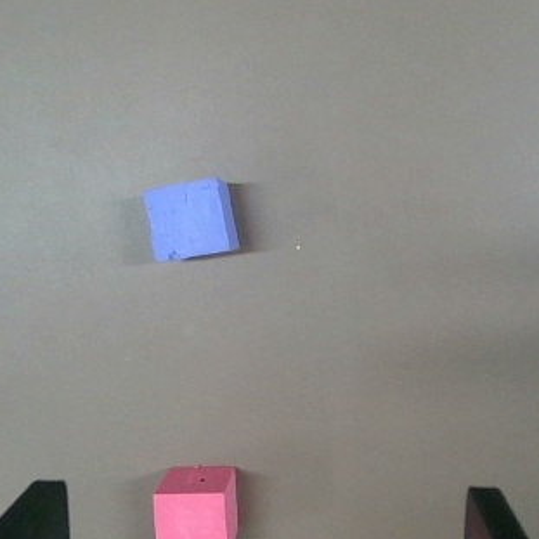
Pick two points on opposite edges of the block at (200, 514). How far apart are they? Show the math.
True span ≈ 6.7 cm
Opposite edges: (155, 514), (236, 514)
Span in the image = 236 - 155 = 81 px
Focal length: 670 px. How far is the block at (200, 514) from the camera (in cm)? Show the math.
Depth = focal length × true span / span in the image = 670 × 6.7 / 81 = 55.4 cm
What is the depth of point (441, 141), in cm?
58.0
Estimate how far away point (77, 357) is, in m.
0.60
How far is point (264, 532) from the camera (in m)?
0.61
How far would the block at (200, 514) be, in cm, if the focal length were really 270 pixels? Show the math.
Depth = focal length × true span / span in the image = 270 × 6.7 / 81 = 22.3 cm
